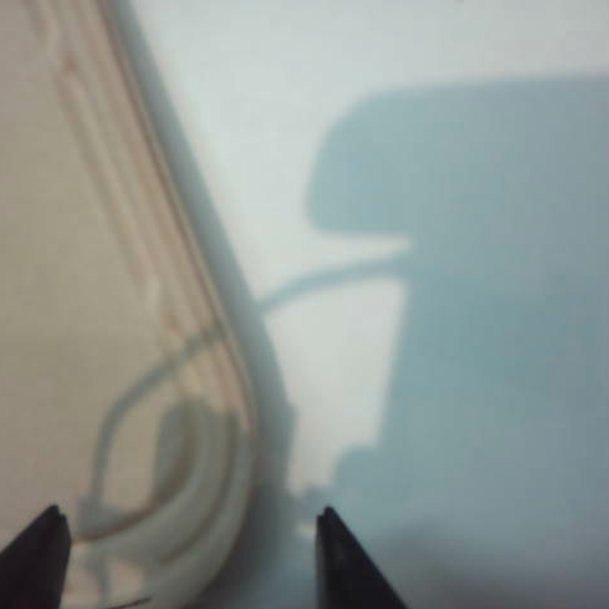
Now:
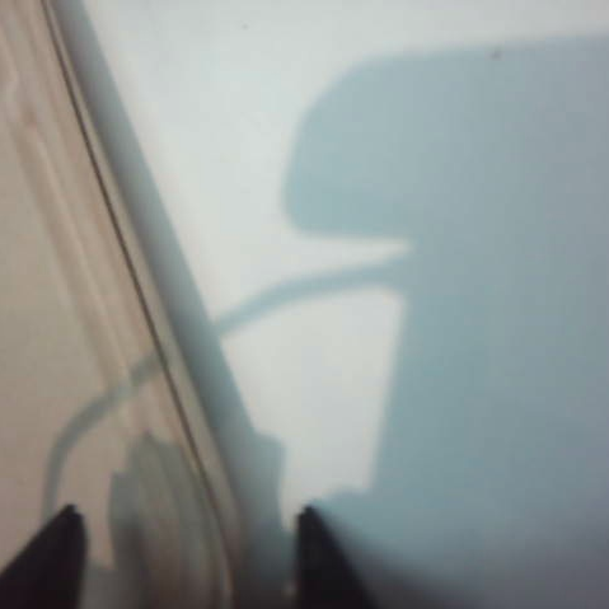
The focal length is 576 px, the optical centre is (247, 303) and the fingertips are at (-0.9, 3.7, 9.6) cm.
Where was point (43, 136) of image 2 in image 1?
[84, 82]
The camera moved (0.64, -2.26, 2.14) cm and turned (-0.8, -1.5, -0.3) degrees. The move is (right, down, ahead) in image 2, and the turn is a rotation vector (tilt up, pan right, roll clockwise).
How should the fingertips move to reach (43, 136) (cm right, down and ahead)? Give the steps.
Match in image 1: (84, 82)
Lens distortion: small
Corrected for the turn = (84, 82) rotated by (0.8, 1.5, 0.3) degrees = (101, 74)
Shift in y = 74 − 136 = -62 px
Pixels from centre = 74 − 303 = -229 px
Depth = (focal length × move down − pixels from centre × move ahead) ÷ shift = (576 × (-2.26) − (-229) × 2.14) ÷ (-62) = (-1301.76 − (-490.06)) ÷ (-62) = -811.7 ÷ (-62) = 13.1 cm
Right of the camera = (x − centre x) × depth ÷ focal length = (43 − 247) × 13.1 ÷ 576 = -4.6 cm
Down from the camera = (y − centre y) × depth ÷ focal length = (136 − 303) × 13.1 ÷ 576 = -3.8 cm
Offset = (right, down, depth) − fingertips = (-4.6, -3.8, 13.1) − (-0.9, 3.7, 9.6) = (-3.7, -7.5, 3.5) cm
Between the fingers? no
